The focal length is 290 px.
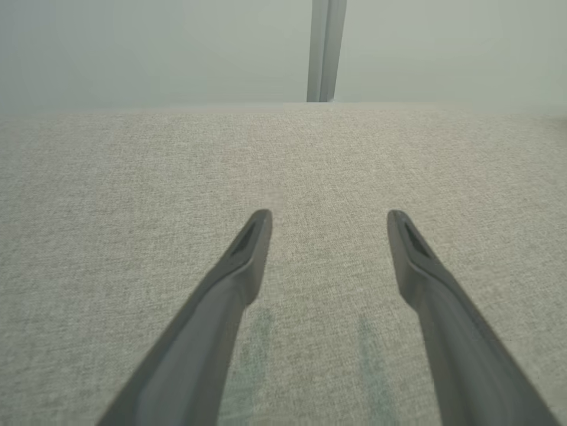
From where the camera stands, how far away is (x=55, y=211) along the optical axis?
0.591 ft

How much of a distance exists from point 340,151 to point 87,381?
0.207 m

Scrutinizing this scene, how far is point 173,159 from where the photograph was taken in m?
0.222

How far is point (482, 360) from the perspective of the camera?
56mm

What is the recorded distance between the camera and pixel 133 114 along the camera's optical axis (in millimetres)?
274

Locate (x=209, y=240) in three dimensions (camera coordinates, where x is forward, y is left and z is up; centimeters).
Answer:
(16.6, 4.0, -1.5)

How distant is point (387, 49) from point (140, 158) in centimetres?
57.9

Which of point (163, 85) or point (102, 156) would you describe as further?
point (163, 85)

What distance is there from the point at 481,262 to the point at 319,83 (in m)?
0.572

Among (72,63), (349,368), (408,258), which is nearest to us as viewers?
(408,258)

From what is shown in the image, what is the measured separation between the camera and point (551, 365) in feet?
0.380

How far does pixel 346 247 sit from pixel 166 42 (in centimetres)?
54.3

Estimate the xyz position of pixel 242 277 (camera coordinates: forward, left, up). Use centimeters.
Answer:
(8.6, 1.1, -1.9)

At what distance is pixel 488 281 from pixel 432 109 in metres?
0.243

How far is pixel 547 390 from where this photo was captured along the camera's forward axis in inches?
4.29

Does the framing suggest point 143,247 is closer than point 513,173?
Yes

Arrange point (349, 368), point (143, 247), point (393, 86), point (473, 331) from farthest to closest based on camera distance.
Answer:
point (393, 86), point (143, 247), point (349, 368), point (473, 331)

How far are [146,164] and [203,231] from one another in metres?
0.083

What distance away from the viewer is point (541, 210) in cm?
19.1

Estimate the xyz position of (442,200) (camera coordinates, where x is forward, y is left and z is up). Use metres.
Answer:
(0.195, -0.114, 0.009)

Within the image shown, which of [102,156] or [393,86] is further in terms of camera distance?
[393,86]

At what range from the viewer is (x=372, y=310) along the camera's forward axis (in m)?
0.136

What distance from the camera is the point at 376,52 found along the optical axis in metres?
0.590
